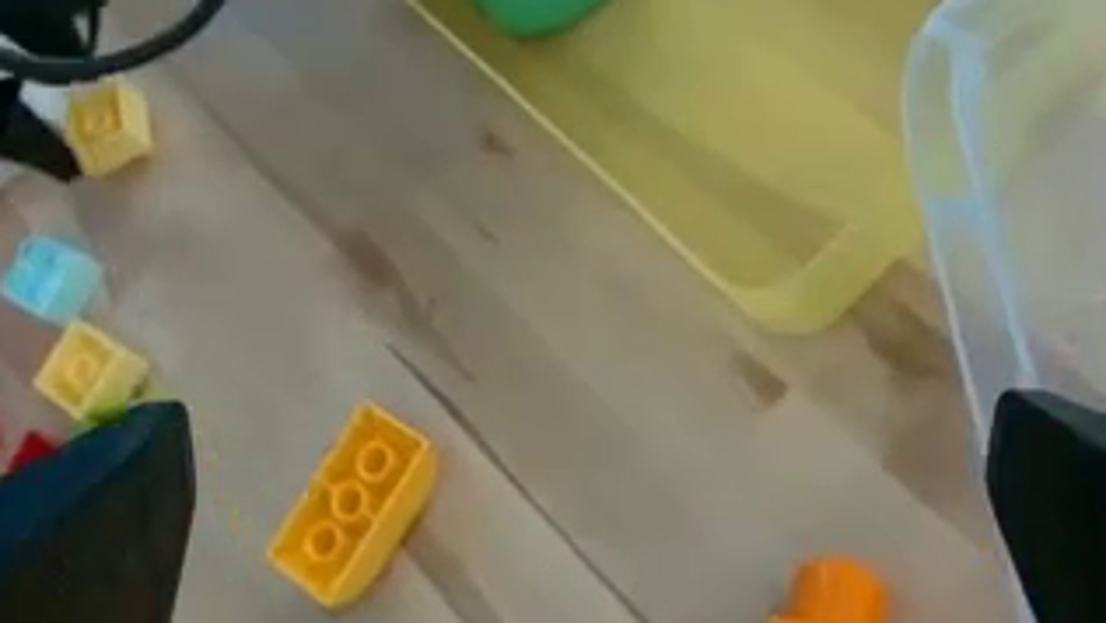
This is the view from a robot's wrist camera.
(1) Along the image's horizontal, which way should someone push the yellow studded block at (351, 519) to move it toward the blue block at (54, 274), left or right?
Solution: left
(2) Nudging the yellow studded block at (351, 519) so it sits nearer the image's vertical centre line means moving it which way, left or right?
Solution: right
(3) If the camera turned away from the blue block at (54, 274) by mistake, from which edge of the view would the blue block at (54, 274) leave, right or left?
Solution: left
